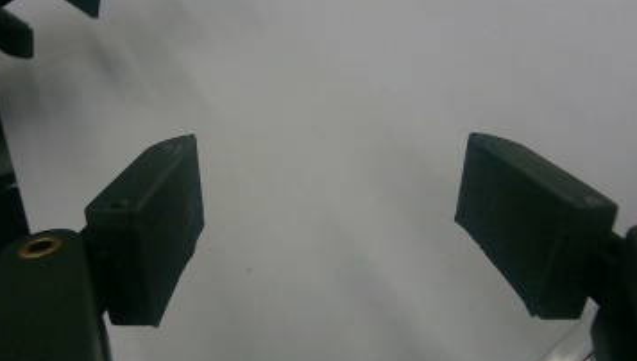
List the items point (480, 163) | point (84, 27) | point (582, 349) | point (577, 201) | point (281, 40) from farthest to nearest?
point (84, 27) → point (281, 40) → point (582, 349) → point (480, 163) → point (577, 201)

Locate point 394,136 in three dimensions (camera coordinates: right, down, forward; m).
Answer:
(0.045, -0.026, 0.232)

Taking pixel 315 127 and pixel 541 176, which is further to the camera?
pixel 315 127

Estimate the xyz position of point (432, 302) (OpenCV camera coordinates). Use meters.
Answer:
(0.053, 0.057, 0.186)

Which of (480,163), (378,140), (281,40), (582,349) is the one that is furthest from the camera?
(281,40)

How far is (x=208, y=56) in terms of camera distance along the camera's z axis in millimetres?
304

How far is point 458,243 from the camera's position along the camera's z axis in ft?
0.64

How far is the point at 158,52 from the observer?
12.62 inches

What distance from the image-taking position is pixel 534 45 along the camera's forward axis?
0.786ft

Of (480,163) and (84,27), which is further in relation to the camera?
(84,27)

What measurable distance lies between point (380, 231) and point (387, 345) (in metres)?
0.06

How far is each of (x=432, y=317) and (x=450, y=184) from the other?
6.9 cm

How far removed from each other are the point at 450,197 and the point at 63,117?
0.31 meters

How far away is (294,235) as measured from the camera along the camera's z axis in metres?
0.22

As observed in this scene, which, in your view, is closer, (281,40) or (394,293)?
(394,293)

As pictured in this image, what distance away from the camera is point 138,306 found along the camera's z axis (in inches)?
2.97

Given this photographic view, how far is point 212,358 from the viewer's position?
196 mm

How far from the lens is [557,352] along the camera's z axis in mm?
166

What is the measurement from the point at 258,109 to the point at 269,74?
0.03 meters

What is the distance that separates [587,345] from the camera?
6.46 inches

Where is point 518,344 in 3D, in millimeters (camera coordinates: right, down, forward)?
(85, 70, 171)

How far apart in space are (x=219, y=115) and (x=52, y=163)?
139mm

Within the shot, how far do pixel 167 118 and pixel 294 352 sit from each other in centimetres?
18.7
